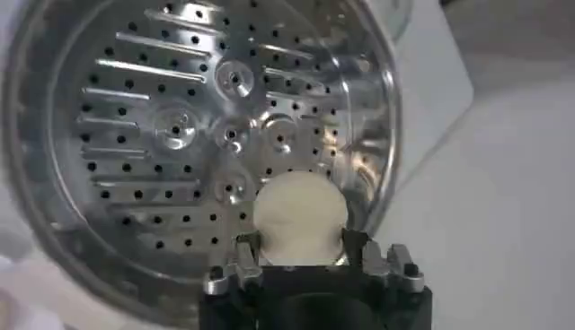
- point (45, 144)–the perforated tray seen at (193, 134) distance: 4.2 in
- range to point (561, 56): 23.8 in
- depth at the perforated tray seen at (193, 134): 10.4 in
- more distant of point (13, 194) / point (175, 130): point (175, 130)
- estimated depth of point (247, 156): 11.4 in
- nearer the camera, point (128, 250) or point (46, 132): point (46, 132)
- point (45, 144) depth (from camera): 8.1 in
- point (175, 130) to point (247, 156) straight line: 2.8 in
